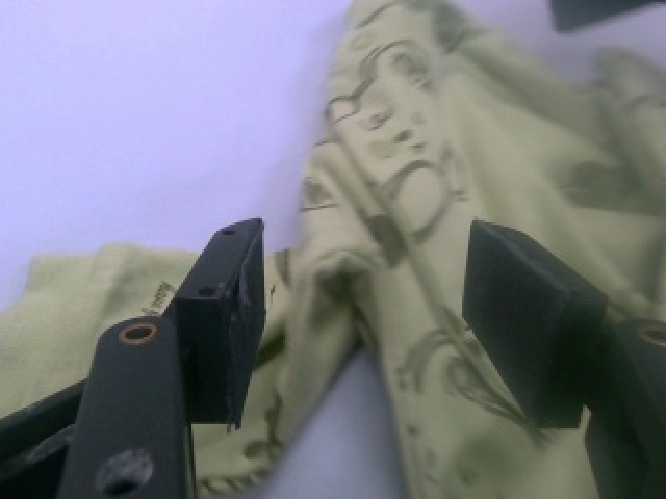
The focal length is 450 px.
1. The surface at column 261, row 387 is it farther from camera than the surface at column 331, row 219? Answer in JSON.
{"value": false}
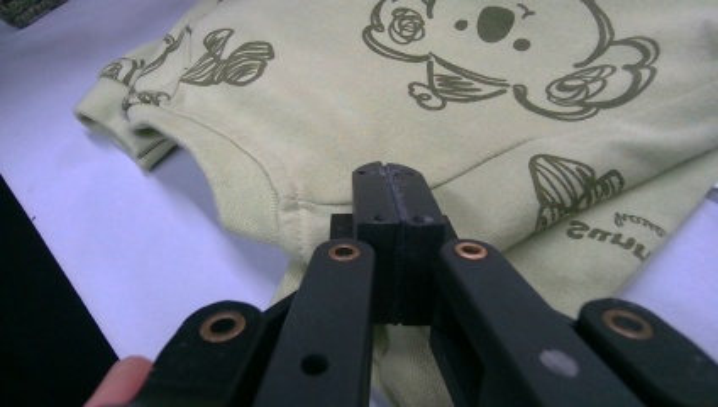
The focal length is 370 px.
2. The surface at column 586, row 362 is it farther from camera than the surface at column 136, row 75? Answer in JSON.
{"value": false}
